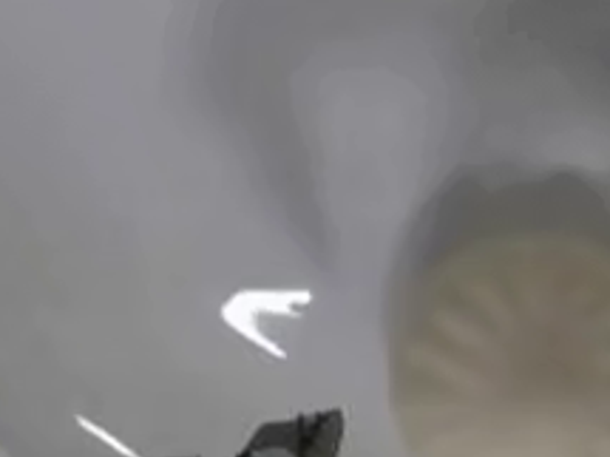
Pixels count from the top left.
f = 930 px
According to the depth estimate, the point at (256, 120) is 26.8 cm from the camera.
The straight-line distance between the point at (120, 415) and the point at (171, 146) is 8.0 cm.
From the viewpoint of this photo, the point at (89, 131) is 27.5 cm away.
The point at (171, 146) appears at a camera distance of 27.3 cm.
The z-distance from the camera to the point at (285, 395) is 27.9 cm.
